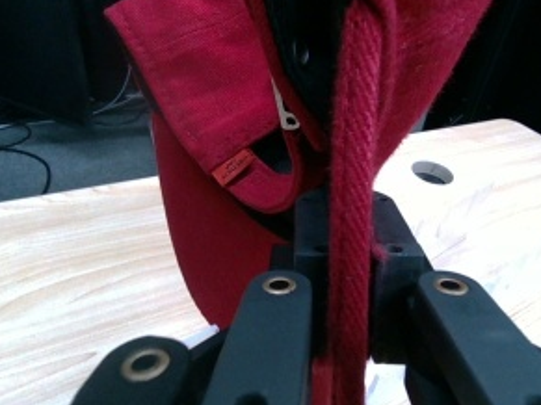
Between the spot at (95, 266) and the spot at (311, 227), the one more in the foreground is the spot at (311, 227).
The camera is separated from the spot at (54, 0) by 1.262m.
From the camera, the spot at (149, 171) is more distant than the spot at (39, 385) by 1.288m.
